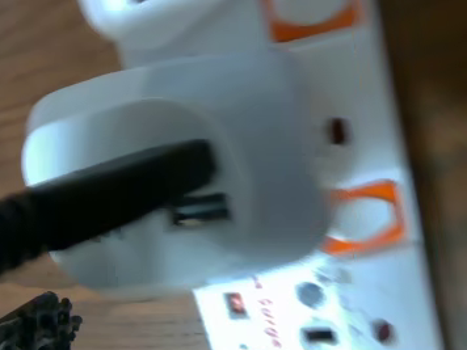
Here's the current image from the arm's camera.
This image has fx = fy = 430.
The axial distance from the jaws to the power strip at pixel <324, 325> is 0.018 m.
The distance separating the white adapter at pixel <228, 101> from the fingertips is 0.049 m.
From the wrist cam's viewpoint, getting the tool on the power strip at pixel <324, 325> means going down.
